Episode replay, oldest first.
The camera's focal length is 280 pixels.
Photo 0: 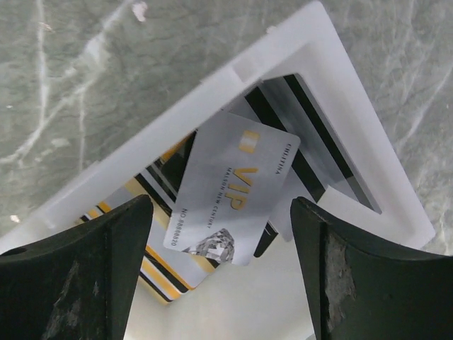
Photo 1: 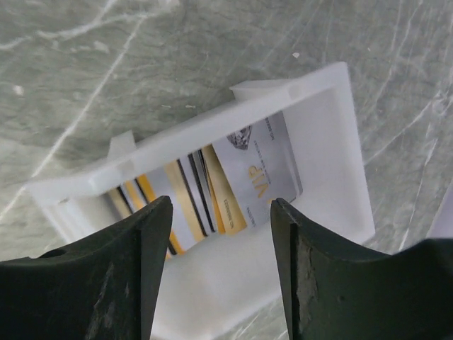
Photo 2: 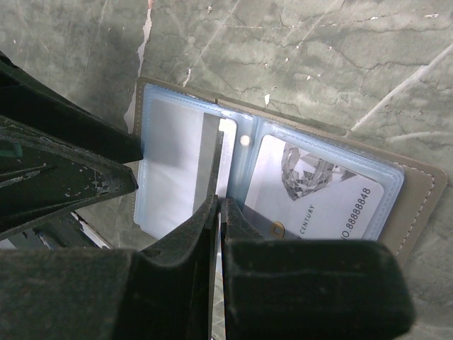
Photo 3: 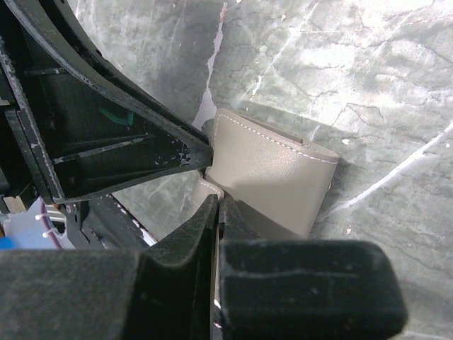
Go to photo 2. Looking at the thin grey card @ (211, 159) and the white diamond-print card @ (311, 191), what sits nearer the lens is the white diamond-print card.
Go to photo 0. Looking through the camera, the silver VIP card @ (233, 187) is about 158 mm away.
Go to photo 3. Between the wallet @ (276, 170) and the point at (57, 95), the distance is 107 mm.
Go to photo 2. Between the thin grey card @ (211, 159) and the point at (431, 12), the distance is 106 mm.
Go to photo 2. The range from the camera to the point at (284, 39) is 119 mm.
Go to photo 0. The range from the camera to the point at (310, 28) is 96 mm.
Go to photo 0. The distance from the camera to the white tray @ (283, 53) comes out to 97 mm.
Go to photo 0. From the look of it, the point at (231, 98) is 97 mm from the camera.
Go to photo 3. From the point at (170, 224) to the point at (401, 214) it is 167 mm.
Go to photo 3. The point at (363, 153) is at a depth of 125 mm.
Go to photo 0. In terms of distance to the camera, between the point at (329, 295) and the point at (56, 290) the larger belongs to the point at (329, 295).
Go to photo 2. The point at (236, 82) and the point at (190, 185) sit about 63 mm from each other.
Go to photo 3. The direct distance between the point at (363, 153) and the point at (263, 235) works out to 62 mm.
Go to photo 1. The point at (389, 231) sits 322 mm from the camera.
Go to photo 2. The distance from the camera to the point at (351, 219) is 117 mm.
